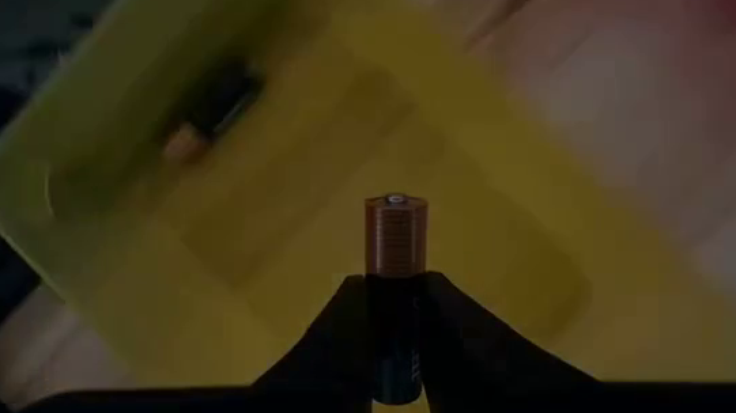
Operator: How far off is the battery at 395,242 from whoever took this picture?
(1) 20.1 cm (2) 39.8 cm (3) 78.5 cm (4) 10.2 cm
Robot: 4
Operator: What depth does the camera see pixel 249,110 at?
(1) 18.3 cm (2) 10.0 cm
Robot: 1
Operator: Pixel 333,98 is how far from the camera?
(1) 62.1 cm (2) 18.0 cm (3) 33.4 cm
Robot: 2
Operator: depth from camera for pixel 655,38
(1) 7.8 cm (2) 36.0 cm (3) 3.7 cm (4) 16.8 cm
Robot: 4
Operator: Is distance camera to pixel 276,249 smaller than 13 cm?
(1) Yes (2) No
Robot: 2
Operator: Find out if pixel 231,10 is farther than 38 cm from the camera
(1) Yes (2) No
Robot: 2
